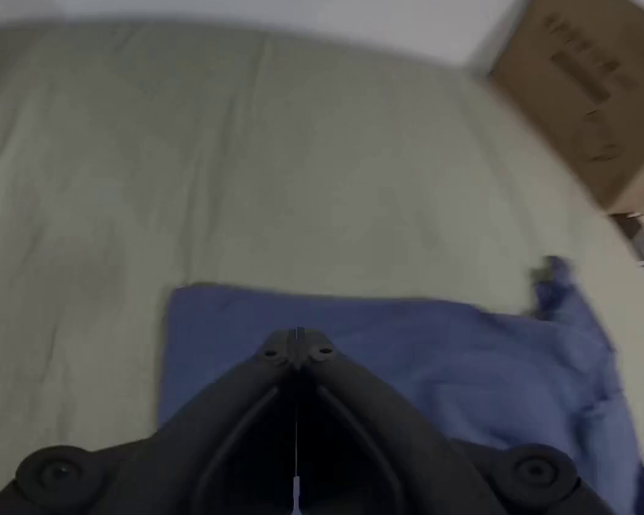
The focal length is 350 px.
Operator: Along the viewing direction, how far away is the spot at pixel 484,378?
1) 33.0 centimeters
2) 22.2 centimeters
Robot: 1) 33.0 centimeters
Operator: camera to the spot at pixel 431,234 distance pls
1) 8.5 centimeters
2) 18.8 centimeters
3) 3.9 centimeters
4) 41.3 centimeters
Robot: 4) 41.3 centimeters
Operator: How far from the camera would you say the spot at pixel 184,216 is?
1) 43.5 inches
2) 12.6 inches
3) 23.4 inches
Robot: 2) 12.6 inches
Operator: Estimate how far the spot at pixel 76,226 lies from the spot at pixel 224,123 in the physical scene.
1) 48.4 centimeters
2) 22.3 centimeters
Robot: 2) 22.3 centimeters
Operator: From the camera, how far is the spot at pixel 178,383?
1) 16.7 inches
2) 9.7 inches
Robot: 2) 9.7 inches
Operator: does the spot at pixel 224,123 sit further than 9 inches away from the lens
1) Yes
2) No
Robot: 1) Yes
